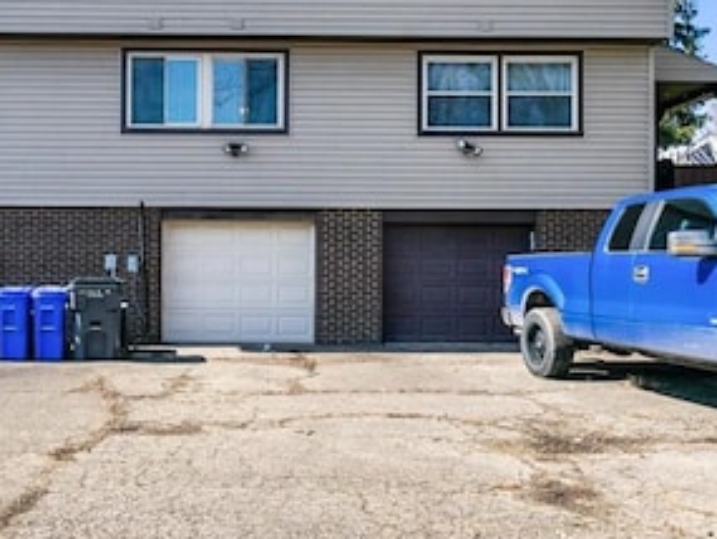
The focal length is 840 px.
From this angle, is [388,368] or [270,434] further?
[388,368]

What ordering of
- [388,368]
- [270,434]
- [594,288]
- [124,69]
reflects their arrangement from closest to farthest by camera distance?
[270,434] → [594,288] → [388,368] → [124,69]

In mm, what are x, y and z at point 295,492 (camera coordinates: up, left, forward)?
(-1367, 394, 5155)

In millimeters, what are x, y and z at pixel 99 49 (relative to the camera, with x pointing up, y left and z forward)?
(3620, 4247, 13411)

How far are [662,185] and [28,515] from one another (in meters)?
13.4

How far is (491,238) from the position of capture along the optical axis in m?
14.7

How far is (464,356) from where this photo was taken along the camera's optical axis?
41.8 feet

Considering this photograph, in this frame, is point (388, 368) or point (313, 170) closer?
point (388, 368)

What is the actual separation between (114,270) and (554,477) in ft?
30.4

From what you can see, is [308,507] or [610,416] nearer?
[308,507]

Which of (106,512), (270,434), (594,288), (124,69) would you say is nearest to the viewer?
(106,512)

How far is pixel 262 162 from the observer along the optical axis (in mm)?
13775

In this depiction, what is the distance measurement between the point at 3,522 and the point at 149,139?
32.5ft

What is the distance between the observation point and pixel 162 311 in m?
13.6

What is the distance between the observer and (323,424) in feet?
24.2

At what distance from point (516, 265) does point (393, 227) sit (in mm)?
3803

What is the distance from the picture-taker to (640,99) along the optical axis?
48.7ft

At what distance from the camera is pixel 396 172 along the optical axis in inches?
558

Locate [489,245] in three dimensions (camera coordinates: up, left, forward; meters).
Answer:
(0.39, -2.12, 14.65)

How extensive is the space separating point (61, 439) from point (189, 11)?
29.0ft

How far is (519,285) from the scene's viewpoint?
10.7m

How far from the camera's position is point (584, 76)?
48.3 ft

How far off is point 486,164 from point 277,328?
436 cm
